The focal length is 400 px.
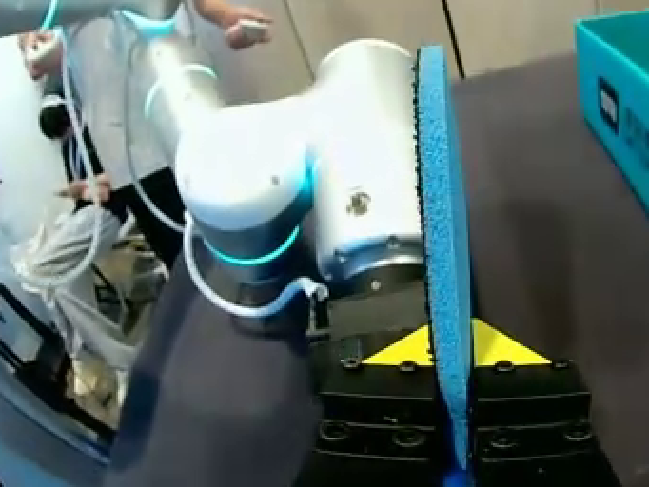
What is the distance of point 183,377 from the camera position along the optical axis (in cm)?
44.2

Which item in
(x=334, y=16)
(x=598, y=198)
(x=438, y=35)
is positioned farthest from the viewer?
(x=334, y=16)

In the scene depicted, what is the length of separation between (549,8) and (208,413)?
1.642 m

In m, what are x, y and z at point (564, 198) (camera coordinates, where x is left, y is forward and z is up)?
(-0.253, 0.370, 0.043)

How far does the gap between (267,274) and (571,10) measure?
62.30 inches

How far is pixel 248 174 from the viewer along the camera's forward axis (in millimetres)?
282

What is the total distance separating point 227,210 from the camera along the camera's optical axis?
0.285 meters

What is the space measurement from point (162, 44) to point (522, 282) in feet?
1.662

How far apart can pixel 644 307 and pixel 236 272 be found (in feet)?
1.196

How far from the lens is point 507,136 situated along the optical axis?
19.21 inches

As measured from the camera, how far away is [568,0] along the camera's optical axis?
1.140 m

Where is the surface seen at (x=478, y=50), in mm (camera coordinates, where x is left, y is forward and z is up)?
(-550, 1293, 725)

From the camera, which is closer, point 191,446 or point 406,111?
point 406,111

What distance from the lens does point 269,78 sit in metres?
1.841

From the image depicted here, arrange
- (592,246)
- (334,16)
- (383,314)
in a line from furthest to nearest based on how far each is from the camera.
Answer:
1. (334,16)
2. (592,246)
3. (383,314)

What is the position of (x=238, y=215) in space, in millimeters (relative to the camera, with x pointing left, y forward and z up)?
(63, 287, 18)

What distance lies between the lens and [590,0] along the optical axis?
1.133 m

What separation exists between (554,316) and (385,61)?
0.255 metres

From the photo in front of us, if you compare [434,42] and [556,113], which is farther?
[434,42]

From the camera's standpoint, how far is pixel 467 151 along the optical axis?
50.4 cm

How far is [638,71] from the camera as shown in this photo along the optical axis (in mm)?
244

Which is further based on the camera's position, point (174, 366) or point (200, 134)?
point (174, 366)

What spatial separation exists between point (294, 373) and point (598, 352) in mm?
273
